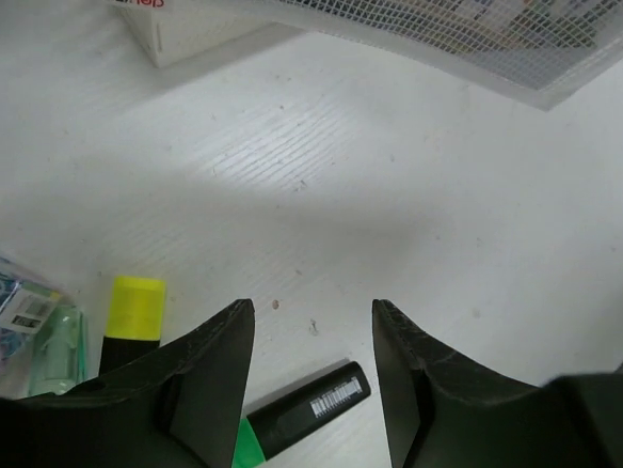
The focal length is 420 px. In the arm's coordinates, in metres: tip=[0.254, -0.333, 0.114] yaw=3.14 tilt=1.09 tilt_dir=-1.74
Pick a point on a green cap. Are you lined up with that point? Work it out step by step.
Green cap: pixel (249, 456)
Spot straight below the gripper: (264, 319)
Error right in the picture ~ -0.009 m
Error up in the picture ~ -0.073 m
Picture right, in the arm's axes = (cos(yaw), sin(yaw)) = (cos(3.14), sin(3.14)) = (-1.000, 0.002)
Picture up, in the arm's axes = (-sin(yaw), cos(yaw)) = (-0.002, -1.000)
Move = error right * picture right + error up * picture up = -0.009 * (-1.000, 0.002) + (-0.073) * (-0.002, -1.000) = (0.009, 0.073) m
Goal = tip + move = (0.254, -0.333) + (0.009, 0.073) = (0.263, -0.260) m
Distance to move = sqrt(0.009**2 + 0.073**2) = 0.074 m
Lined up (within 0.02 m)? 0.074 >= 0.02, so no
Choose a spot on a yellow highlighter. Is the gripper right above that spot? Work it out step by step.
Yellow highlighter: pixel (137, 305)
Spot straight below the gripper: (264, 319)
Error right in the picture ~ -0.068 m
Error up in the picture ~ 0.007 m
Picture right, in the arm's axes = (cos(yaw), sin(yaw)) = (cos(3.14), sin(3.14)) = (-1.000, 0.002)
Picture up, in the arm's axes = (-sin(yaw), cos(yaw)) = (-0.002, -1.000)
Move = error right * picture right + error up * picture up = -0.068 * (-1.000, 0.002) + 0.007 * (-0.002, -1.000) = (0.068, -0.007) m
Goal = tip + move = (0.254, -0.333) + (0.068, -0.007) = (0.322, -0.340) m
Distance to move = sqrt(0.068**2 + (-0.007)**2) = 0.068 m
Lined up (within 0.02 m)? 0.068 >= 0.02, so no
